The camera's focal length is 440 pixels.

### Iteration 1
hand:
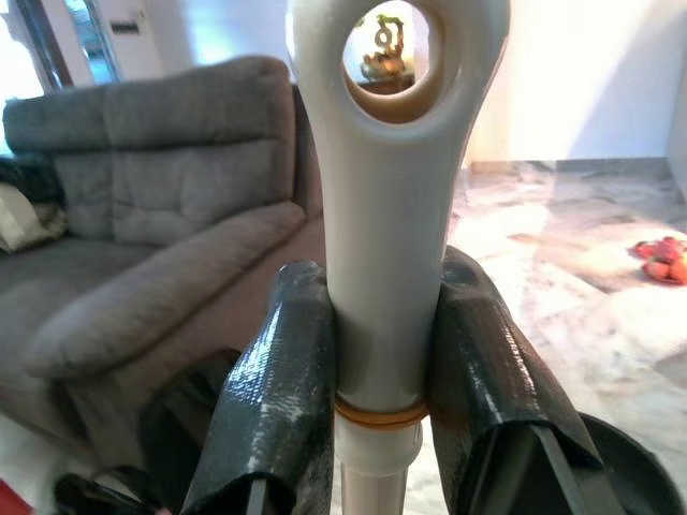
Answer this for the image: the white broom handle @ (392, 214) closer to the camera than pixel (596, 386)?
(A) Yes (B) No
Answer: A
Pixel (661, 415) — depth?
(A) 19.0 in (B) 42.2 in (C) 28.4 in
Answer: B
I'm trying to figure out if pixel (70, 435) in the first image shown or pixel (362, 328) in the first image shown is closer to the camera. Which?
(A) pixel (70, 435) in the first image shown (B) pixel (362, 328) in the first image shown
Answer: B

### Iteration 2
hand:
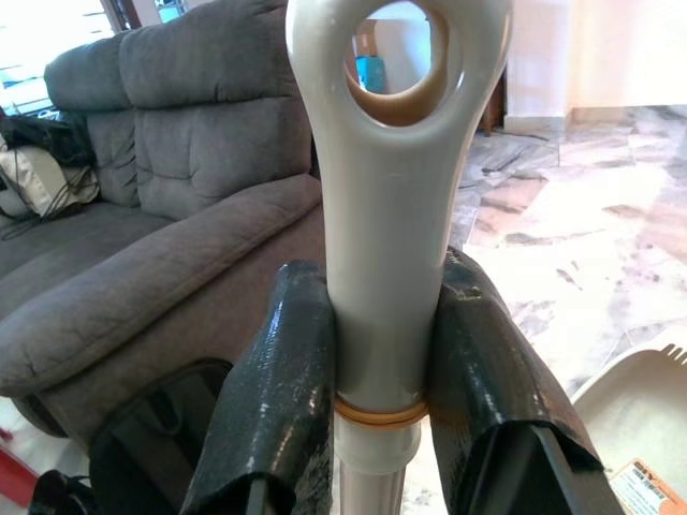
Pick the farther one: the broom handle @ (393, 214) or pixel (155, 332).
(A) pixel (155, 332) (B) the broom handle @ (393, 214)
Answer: A
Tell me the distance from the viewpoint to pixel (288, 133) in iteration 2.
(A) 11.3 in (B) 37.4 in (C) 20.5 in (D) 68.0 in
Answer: B
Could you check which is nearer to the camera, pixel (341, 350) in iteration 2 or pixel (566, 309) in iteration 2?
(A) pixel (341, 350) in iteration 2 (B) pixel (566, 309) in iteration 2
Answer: A
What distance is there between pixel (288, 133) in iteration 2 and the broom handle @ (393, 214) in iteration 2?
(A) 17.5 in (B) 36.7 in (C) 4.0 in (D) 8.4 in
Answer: B
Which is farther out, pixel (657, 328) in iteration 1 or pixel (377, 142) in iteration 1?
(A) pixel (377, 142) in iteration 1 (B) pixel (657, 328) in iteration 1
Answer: B
